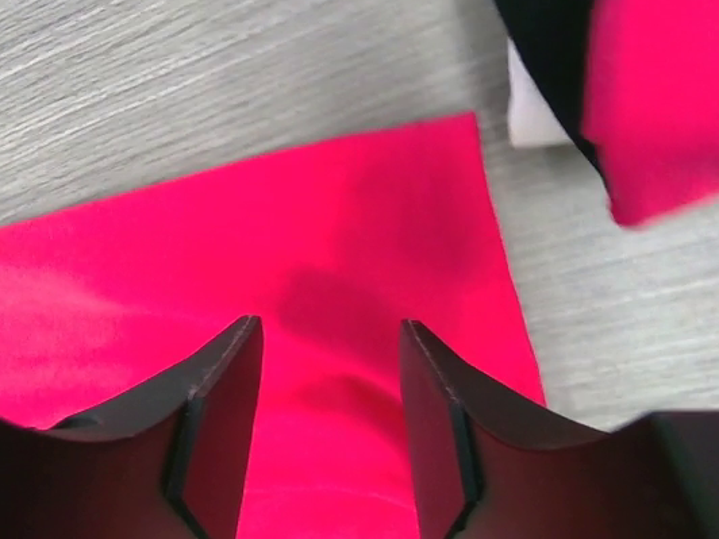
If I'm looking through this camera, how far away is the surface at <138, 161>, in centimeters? Close to 19.6 centimeters.
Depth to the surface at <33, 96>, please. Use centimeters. 20.1 centimeters from the camera.
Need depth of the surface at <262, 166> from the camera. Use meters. Approximately 0.185 meters.
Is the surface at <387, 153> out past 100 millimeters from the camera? Yes.
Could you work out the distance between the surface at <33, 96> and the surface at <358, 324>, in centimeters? Somewhere around 15.6 centimeters.
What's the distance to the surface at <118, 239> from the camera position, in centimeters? I'd estimate 20.1 centimeters.
